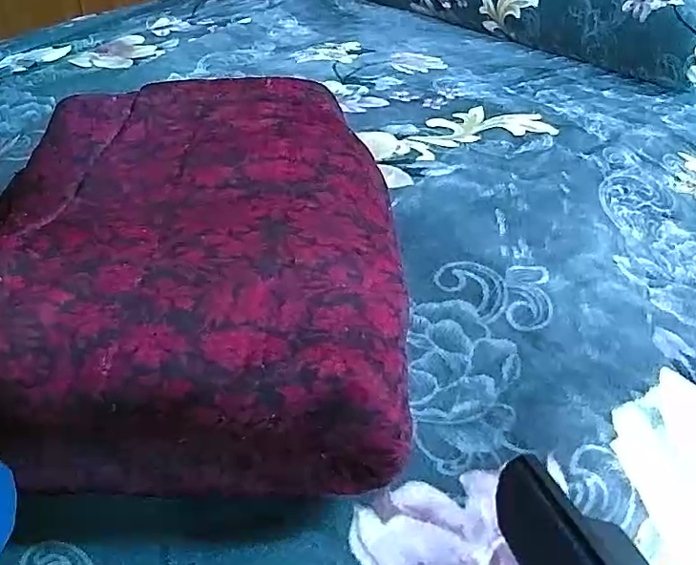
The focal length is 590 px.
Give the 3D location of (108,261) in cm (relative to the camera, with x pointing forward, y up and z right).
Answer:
(21.8, 0.9, -9.4)

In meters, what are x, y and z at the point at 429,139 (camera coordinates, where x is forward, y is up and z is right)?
(0.579, 0.143, 0.085)

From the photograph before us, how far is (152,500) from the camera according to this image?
0.796 feet

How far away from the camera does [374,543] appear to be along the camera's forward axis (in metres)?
0.240

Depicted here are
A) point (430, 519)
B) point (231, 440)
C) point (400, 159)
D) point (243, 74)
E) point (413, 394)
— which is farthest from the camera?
point (243, 74)

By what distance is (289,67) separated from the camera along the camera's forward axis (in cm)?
79.9

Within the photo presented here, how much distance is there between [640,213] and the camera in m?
0.479

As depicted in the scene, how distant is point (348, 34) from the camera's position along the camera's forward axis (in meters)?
0.956

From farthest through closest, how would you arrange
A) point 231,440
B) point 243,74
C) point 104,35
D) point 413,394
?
point 104,35
point 243,74
point 413,394
point 231,440

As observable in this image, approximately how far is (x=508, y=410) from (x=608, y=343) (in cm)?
9.5

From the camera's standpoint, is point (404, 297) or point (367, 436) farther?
point (404, 297)

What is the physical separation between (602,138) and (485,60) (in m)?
0.342

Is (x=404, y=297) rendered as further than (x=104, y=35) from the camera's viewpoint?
No

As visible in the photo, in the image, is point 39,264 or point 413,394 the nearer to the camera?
point 39,264

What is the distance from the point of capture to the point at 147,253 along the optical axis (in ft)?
0.743

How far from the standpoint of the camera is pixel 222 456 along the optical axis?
0.210 meters

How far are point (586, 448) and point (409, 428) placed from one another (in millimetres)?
116

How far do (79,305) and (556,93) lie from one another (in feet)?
2.329

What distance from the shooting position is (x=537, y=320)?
1.184 feet

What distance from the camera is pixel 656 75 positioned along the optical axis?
2.540 feet

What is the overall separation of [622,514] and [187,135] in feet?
0.994

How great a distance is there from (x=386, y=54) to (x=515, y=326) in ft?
2.081

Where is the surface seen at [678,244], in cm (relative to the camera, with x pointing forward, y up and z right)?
(44.6, 3.3, 28.6)
